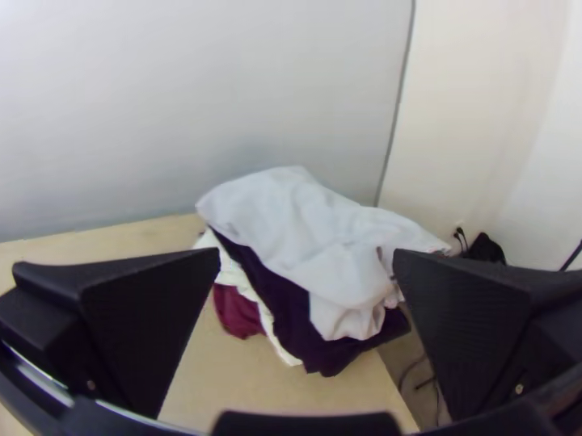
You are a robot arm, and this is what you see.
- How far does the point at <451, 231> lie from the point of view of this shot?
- 116.9 cm.
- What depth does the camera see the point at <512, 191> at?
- 114.1 cm.
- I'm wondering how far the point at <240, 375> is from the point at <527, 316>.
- 34.9 cm.
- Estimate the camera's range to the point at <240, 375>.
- 31.2 cm.
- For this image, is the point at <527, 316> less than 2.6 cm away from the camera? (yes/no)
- No.
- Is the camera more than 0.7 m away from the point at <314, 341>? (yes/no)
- No.
